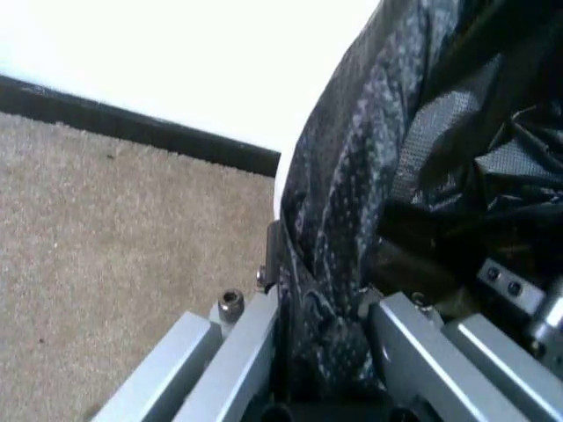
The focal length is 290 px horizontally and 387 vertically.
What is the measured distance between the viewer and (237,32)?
0.363 m

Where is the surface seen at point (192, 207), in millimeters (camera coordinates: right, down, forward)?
(-150, -7, 485)

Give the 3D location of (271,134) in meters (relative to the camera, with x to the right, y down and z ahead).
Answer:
(-0.015, -0.102, 0.500)

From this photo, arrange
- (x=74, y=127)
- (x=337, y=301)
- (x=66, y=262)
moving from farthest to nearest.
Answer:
(x=74, y=127), (x=66, y=262), (x=337, y=301)

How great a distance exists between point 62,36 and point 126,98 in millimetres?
91

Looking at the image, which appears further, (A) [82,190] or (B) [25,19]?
(A) [82,190]

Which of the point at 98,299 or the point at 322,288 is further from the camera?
the point at 98,299

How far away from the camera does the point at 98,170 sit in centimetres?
43.9

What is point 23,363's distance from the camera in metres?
0.329

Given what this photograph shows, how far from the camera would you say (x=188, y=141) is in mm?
494

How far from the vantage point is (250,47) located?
0.378m

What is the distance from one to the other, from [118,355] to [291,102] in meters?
0.365

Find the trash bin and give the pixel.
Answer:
(278,198)

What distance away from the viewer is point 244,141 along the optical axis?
0.511m

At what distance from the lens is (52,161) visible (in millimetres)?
417

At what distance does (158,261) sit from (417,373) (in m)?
0.423

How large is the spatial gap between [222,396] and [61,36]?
0.435 metres

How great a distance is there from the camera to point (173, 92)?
424 mm
